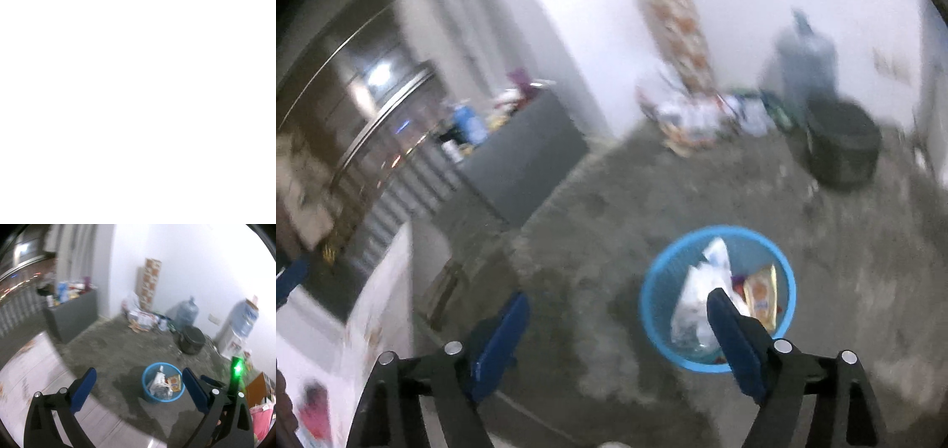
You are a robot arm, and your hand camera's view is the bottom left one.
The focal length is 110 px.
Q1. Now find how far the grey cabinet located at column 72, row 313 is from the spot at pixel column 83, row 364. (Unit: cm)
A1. 48.2 cm

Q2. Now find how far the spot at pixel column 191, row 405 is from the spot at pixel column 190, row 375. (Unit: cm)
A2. 80.5 cm

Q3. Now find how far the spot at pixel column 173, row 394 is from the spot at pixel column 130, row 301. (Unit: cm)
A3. 118.1 cm

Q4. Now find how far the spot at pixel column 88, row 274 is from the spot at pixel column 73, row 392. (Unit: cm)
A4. 145.9 cm

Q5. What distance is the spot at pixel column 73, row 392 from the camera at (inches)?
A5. 2.5 in

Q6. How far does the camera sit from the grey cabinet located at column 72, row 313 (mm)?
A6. 838 mm

